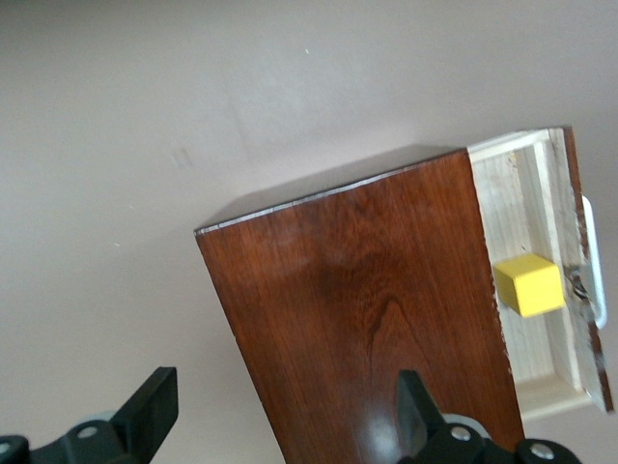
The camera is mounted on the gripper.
> In order to align with the yellow block, should the arm translate left or right? Reply in plain English.
The yellow block lies to the gripper's right.
> Does the TCP fall short of the yellow block after 0.3 m along its heading?
Nope.
